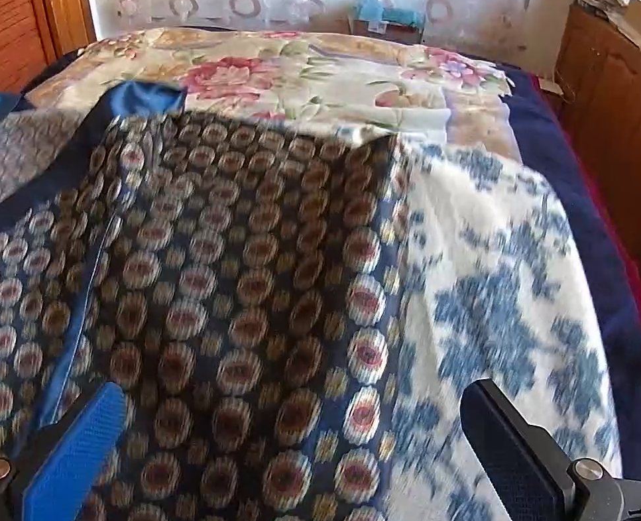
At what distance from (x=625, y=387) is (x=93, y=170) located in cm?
58.2

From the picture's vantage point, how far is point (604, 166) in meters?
1.294

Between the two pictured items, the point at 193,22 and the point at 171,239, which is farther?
the point at 193,22

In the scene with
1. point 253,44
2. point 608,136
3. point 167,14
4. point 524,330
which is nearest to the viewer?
point 524,330

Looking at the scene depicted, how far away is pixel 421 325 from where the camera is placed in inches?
6.63

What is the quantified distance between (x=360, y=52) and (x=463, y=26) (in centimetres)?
88.7

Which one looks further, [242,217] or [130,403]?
[242,217]

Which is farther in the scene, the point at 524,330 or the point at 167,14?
the point at 167,14

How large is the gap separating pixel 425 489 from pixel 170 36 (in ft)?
4.553

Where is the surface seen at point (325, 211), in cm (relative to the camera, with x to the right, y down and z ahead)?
(0.2, -2.2, 18.6)

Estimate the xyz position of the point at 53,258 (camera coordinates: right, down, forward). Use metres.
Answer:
(-0.138, -0.002, 0.183)

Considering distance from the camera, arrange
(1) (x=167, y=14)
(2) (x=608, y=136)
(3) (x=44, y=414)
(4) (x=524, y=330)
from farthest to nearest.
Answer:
(1) (x=167, y=14) > (2) (x=608, y=136) > (4) (x=524, y=330) > (3) (x=44, y=414)

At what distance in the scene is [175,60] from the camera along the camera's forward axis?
1.019m

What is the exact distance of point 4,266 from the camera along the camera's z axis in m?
0.178

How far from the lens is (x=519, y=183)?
0.773ft

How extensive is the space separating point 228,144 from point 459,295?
0.148 meters

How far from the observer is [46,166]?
0.779ft

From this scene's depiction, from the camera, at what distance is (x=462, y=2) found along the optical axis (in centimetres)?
152.0

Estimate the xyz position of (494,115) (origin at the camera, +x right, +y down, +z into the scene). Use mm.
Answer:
(422, -348, 891)

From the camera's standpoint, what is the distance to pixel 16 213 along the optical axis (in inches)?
8.09

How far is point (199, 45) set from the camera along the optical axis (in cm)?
109.4

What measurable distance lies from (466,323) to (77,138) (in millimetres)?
256

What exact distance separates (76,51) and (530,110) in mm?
1429
